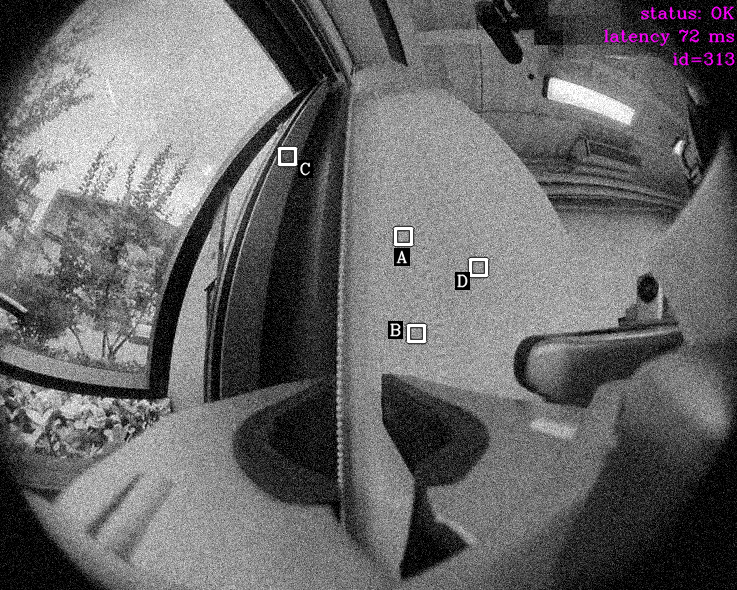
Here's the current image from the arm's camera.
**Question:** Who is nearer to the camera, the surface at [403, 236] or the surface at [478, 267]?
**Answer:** The surface at [478, 267], it seems.

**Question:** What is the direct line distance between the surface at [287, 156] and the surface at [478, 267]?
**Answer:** Approximately 9.1in.

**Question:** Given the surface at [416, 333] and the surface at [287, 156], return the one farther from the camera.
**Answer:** The more distant is the surface at [287, 156].

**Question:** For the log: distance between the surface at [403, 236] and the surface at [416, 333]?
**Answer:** About 3.7in.

